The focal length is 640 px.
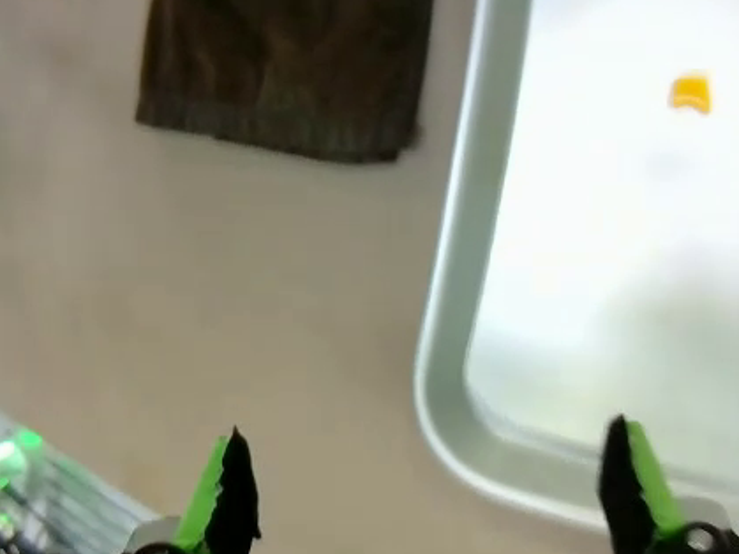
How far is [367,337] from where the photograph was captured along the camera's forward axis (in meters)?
0.30

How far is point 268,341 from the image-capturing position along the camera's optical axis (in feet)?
1.08

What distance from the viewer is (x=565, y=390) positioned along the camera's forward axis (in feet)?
0.88

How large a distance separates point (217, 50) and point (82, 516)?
0.55 m

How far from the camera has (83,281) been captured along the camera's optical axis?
38.1 centimetres

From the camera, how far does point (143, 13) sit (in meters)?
0.33

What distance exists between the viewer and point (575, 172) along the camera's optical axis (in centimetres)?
25.3

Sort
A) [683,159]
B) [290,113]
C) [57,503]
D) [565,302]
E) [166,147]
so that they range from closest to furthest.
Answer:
[683,159]
[565,302]
[290,113]
[166,147]
[57,503]

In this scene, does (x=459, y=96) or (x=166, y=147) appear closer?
(x=459, y=96)

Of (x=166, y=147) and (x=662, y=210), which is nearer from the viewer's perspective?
(x=662, y=210)

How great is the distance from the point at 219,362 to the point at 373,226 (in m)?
0.12

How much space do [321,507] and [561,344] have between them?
15.7 centimetres

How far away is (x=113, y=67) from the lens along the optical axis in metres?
0.34

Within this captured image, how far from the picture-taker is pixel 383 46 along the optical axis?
27.2cm

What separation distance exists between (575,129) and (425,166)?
0.07 metres

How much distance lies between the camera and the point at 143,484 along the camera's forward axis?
0.39m

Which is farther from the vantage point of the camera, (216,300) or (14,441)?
(14,441)

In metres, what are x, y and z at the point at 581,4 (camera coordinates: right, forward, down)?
(0.089, 0.240, -0.110)

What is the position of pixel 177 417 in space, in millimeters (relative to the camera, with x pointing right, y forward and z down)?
(-113, 367, 85)

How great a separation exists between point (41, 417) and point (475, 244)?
1.152 feet

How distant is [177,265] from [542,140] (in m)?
0.21

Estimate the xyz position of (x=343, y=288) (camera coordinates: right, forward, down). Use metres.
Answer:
(-0.012, 0.306, 0.006)

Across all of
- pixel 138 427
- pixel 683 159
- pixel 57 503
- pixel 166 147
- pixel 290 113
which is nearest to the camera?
pixel 683 159
